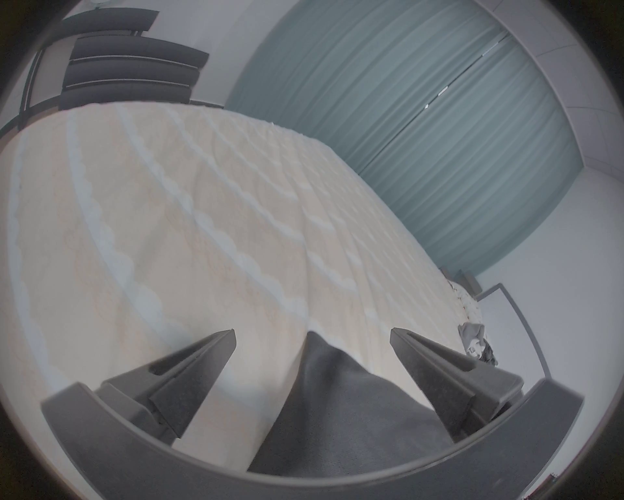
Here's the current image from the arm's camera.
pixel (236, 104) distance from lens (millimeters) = 1381
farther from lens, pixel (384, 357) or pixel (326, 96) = pixel (326, 96)
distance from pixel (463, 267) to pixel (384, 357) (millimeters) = 2103
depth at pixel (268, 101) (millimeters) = 1297
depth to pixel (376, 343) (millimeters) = 181
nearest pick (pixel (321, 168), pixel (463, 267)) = pixel (321, 168)
